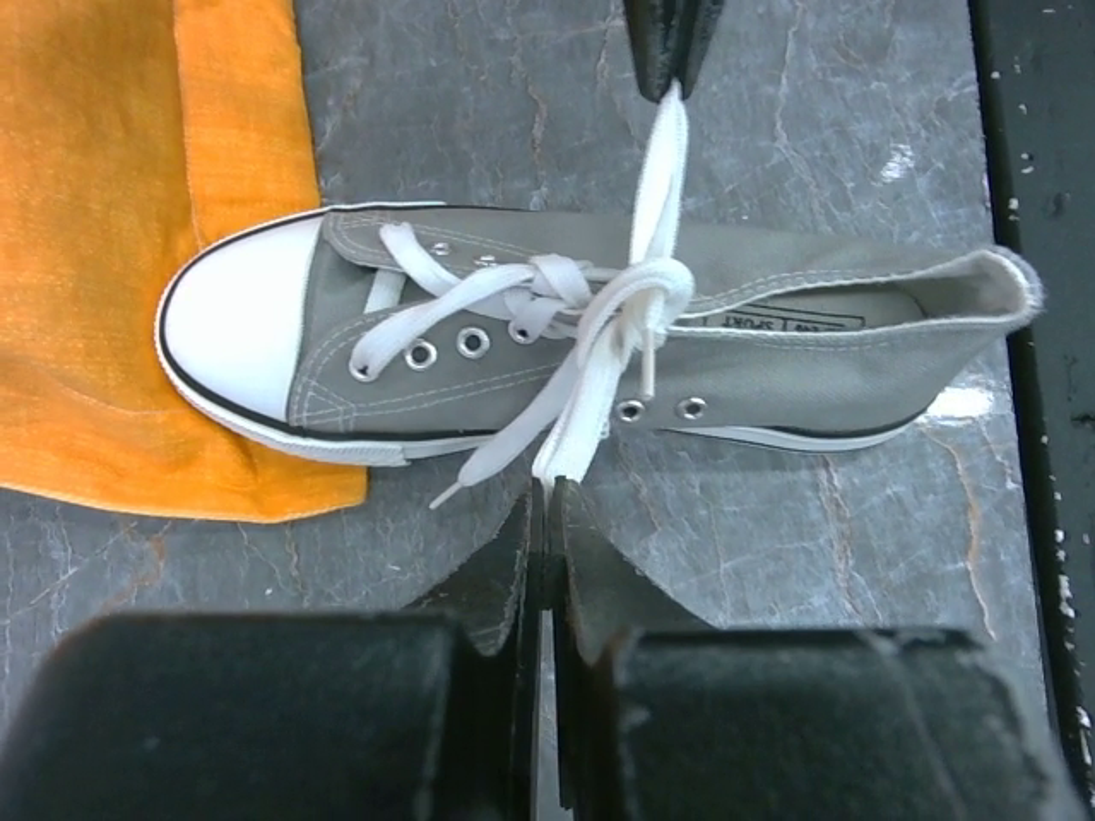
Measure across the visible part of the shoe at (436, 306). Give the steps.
True size ≈ 22.7 cm
Opposite edges: (155, 339), (929, 249)
Size in the image = √((929 − 155)² + (339 − 249)²) = 779 px
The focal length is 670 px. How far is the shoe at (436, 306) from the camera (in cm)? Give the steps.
Depth = focal length × true size ÷ size in the image = 670 × 22.7 ÷ 779 = 19.5 cm
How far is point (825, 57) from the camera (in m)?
0.26
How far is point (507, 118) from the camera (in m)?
0.26
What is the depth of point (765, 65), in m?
0.26
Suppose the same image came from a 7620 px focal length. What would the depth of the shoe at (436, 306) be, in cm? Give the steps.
Depth = focal length × true size ÷ size in the image = 7620 × 22.7 ÷ 779 = 222.0 cm
